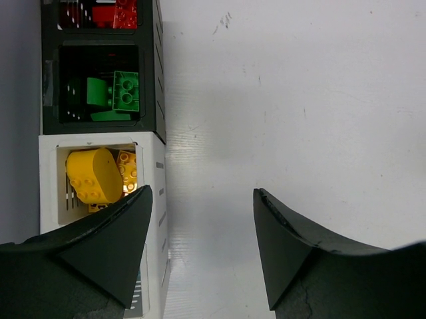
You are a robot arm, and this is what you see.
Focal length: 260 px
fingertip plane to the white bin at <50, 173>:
0.06 m
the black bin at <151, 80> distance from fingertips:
0.15 m
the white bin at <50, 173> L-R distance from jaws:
left: 0.15 m
